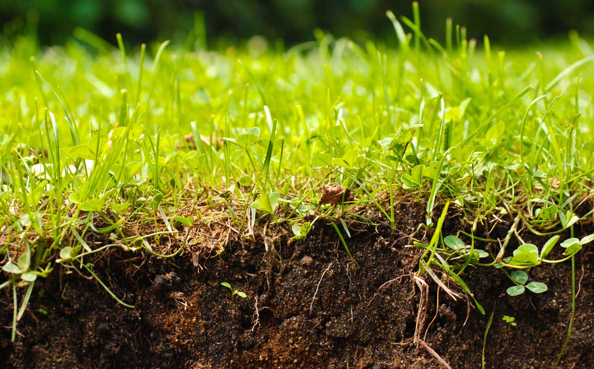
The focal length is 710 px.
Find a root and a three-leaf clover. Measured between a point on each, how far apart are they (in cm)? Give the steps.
Root: pixel (420, 309), depth ≈ 39.4 cm
Three-leaf clover: pixel (522, 285), depth ≈ 40.0 cm
Offset across the image ≈ 6.0 cm
Depth offset = 40.0 - 39.4 = 0.6 cm
Distance = √(offset across the image² + depth offset²) = √(6.0² + 0.6²) = 6.0 cm
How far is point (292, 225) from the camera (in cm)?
40.3
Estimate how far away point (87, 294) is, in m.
0.380
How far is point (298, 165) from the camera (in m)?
0.462
